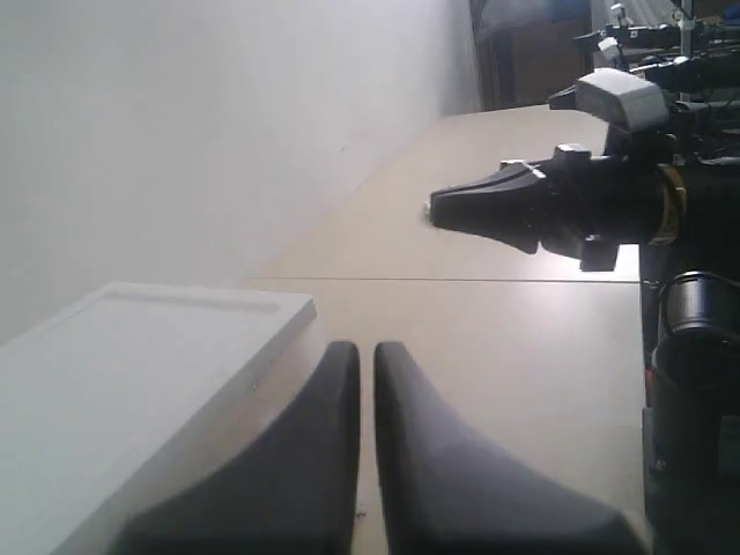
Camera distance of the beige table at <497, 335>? 75.6 cm
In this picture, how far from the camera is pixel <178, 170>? 89.9 cm
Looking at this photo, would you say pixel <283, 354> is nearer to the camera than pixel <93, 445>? no
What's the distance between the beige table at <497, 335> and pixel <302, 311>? 39.5 cm
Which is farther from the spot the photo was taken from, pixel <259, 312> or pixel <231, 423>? pixel <259, 312>
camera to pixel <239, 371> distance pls 38.1 cm
